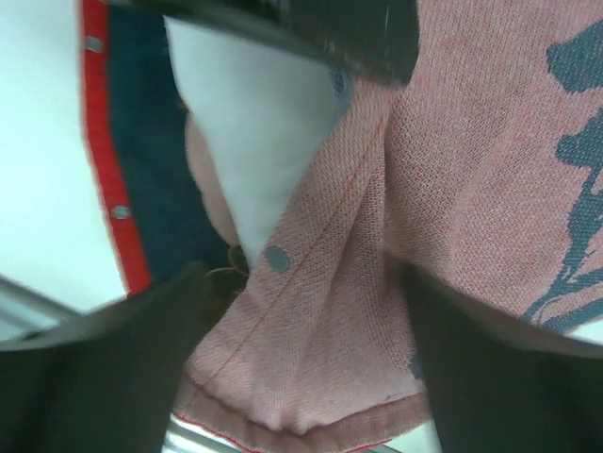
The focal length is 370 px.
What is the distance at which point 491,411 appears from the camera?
79 millimetres

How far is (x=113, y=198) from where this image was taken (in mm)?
294

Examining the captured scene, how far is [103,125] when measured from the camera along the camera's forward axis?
0.945ft

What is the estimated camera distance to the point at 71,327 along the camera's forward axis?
85mm

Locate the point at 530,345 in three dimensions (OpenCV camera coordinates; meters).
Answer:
(0.044, 0.023, 0.070)

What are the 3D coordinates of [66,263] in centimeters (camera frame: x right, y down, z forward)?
(-19.0, 3.0, 29.4)

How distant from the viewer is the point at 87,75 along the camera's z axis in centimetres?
28.5

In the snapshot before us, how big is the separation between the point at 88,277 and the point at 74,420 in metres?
0.27

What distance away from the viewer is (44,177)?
28.8 cm

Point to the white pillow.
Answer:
(255, 142)

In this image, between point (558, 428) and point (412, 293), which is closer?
point (558, 428)

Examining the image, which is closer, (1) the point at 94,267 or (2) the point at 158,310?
(2) the point at 158,310

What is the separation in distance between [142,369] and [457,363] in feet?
0.28

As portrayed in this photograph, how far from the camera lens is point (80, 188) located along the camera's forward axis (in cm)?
29.5

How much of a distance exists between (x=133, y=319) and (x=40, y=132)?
270mm

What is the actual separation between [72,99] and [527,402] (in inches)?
13.46

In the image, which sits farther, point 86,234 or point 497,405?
point 86,234

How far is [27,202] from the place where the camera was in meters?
0.29
